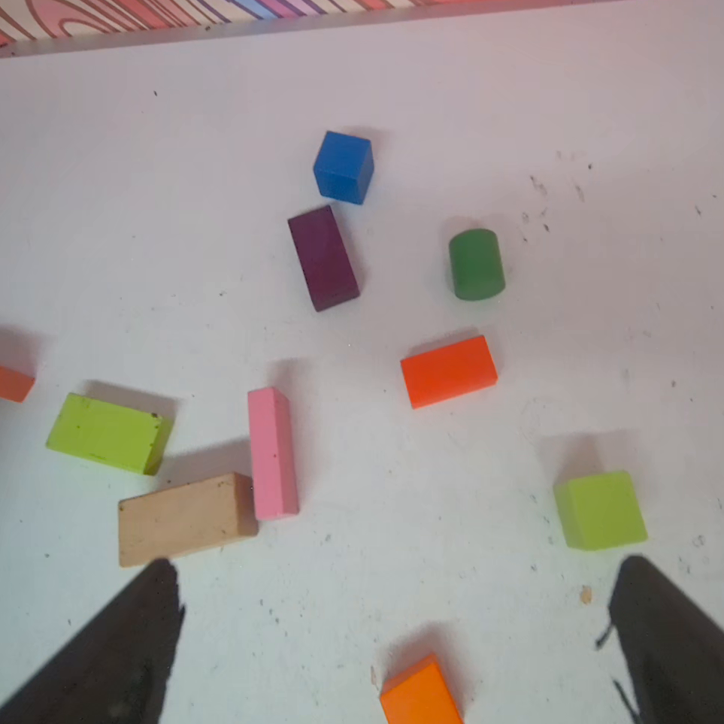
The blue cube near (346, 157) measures thirty-six millimetres across.
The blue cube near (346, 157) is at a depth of three hundred twenty-six millimetres.
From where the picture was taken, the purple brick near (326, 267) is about three hundred thirteen millimetres away.
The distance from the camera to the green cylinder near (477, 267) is two hundred ninety-five millimetres.
